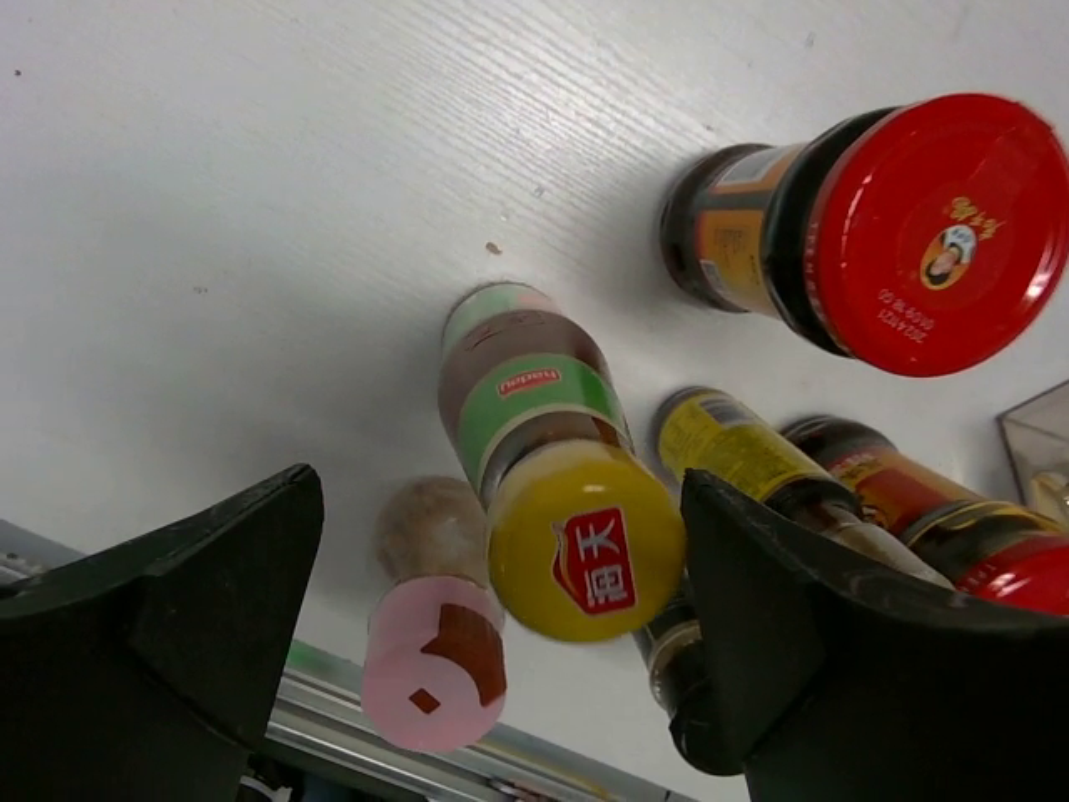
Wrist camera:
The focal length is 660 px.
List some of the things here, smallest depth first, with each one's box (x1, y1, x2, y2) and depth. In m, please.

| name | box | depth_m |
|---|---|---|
| yellow capped bottle | [438, 284, 685, 642] | 0.100 |
| red lidded jar | [661, 94, 1069, 376] | 0.152 |
| red lidded jar | [783, 416, 1069, 615] | 0.188 |
| clear plastic container | [999, 383, 1069, 526] | 0.299 |

